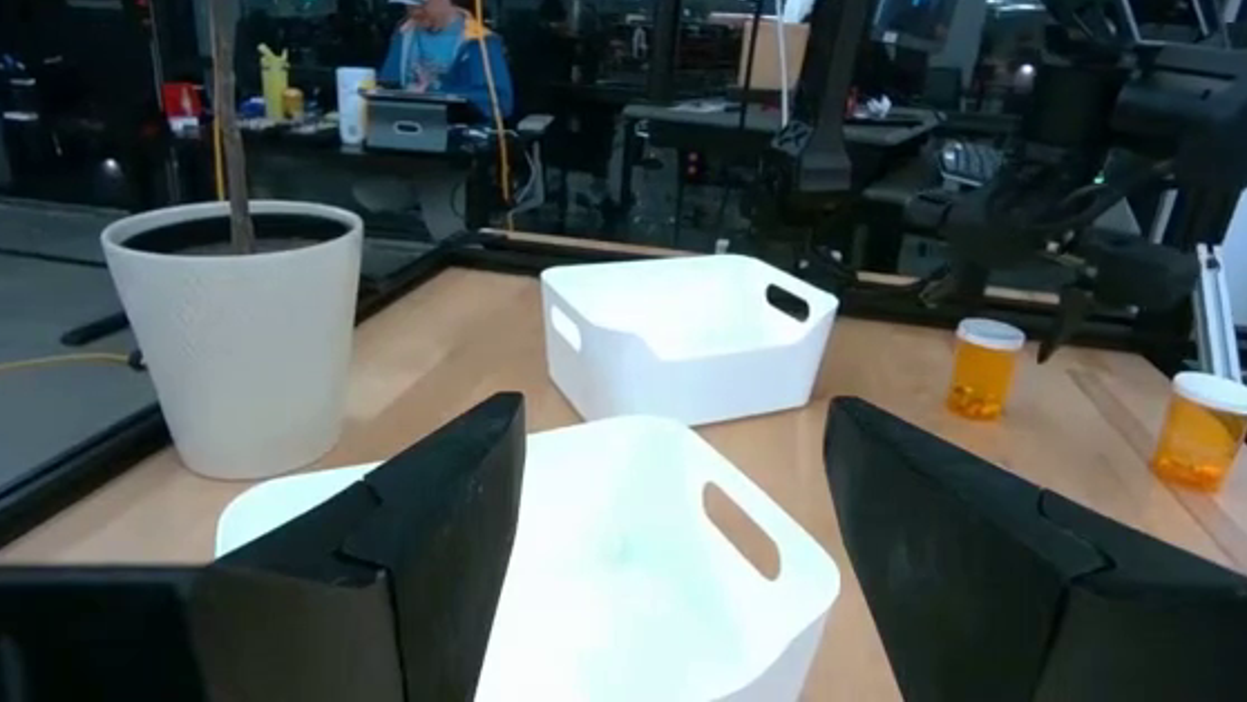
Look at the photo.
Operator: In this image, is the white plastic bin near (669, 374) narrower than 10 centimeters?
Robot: No.
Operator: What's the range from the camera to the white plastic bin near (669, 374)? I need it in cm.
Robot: 46.4
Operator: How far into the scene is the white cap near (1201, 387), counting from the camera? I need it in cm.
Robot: 45.9
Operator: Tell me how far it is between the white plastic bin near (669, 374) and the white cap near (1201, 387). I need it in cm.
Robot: 34.2
